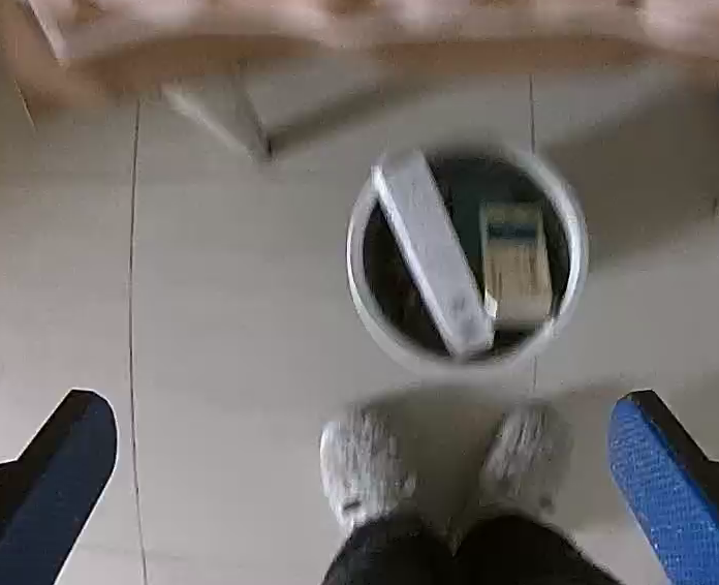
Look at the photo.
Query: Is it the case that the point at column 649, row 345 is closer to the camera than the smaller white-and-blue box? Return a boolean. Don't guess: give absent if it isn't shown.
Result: False
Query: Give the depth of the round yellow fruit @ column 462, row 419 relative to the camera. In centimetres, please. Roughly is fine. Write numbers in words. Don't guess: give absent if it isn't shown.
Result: absent
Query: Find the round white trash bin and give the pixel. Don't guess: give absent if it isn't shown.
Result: column 568, row 236
